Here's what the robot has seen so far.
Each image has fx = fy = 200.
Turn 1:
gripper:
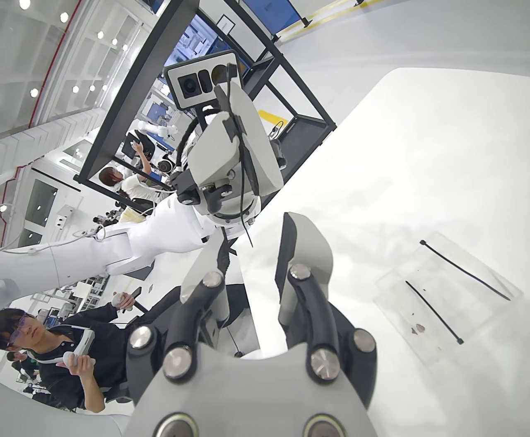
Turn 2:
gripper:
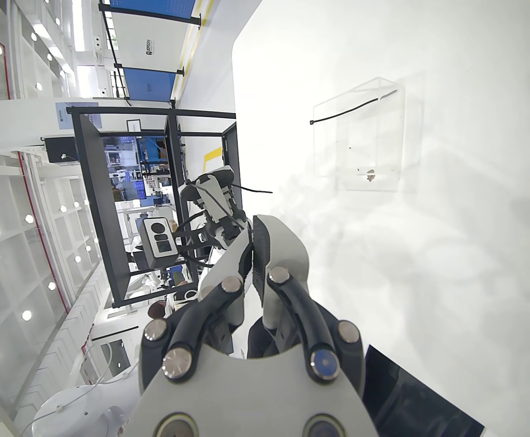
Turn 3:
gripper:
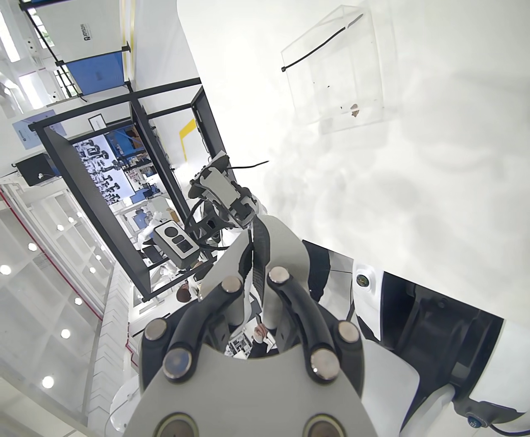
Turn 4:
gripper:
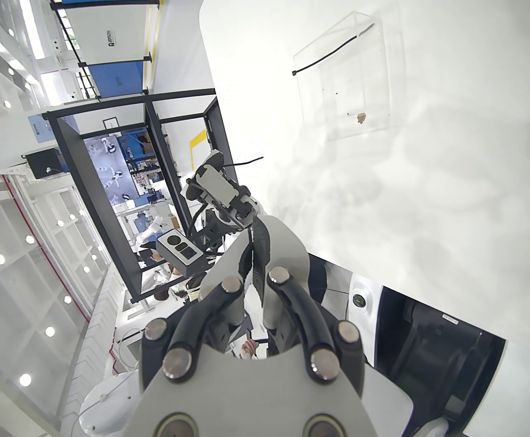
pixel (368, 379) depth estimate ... 0.398 m
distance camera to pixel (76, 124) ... 3.173 m
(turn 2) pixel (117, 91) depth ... 3.592 m
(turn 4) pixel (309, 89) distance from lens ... 0.298 m
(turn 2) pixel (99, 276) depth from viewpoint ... 4.275 m
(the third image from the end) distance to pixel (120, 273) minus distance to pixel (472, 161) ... 0.656 m
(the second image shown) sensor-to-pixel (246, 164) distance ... 0.561 m
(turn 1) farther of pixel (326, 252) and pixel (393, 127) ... Pixel (393, 127)
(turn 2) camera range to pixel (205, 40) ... 2.283 m
